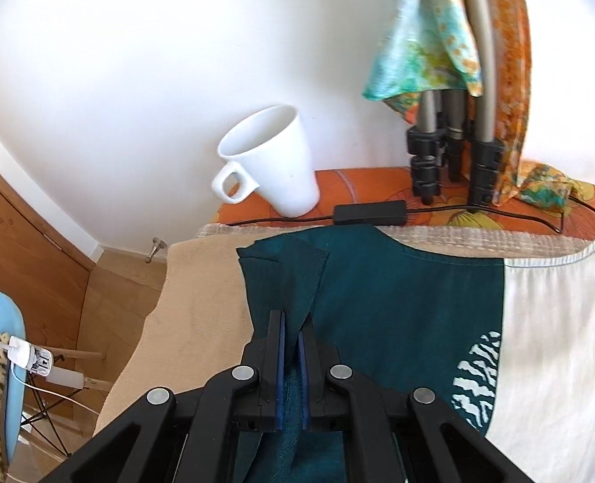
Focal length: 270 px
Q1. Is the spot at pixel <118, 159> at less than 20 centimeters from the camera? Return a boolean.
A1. False

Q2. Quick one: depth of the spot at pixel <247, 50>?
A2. 20.9 centimeters

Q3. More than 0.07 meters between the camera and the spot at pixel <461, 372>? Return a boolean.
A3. True

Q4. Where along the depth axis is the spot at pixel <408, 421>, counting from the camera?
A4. 6.1 centimeters

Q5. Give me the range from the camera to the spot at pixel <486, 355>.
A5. 13.0 centimeters

